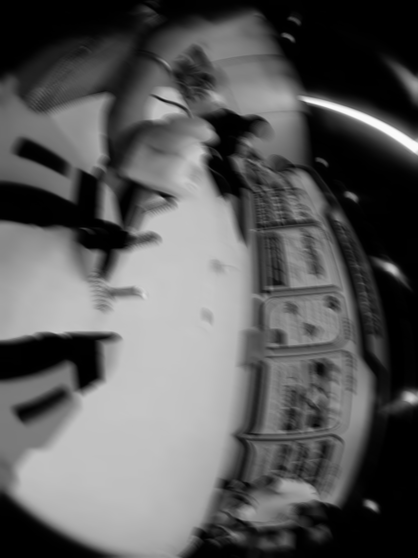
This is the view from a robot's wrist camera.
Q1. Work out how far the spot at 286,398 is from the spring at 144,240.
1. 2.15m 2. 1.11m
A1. 1.

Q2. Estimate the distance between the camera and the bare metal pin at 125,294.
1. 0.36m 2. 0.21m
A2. 2.

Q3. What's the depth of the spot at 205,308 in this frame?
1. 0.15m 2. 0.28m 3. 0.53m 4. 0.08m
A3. 3.

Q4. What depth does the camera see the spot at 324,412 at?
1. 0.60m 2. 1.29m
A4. 2.

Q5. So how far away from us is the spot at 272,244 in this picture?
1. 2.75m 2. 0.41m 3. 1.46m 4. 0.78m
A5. 1.

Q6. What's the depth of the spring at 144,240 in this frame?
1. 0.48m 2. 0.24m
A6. 2.

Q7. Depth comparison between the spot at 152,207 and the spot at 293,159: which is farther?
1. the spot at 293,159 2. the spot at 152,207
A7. 1.

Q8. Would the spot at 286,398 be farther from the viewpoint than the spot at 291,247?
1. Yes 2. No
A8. 2.

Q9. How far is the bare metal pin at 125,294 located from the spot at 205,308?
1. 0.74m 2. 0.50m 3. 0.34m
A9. 3.

